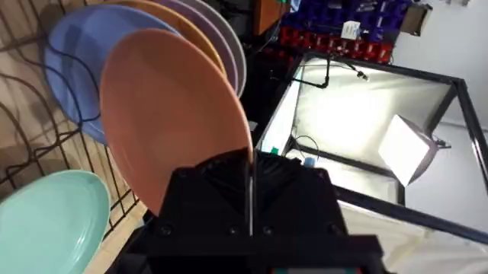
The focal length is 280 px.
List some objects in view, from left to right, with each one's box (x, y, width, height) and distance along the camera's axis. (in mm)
1. mint green plate: [0, 170, 110, 104]; 328 mm
2. black wire dish rack: [0, 0, 139, 239]; 297 mm
3. blue plate: [44, 5, 135, 140]; 265 mm
4. yellow plate: [104, 0, 122, 76]; 265 mm
5. purple plate: [156, 0, 83, 95]; 291 mm
6. white softbox light: [378, 115, 59, 71]; 2320 mm
7. cardboard box: [400, 4, 33, 33]; 3353 mm

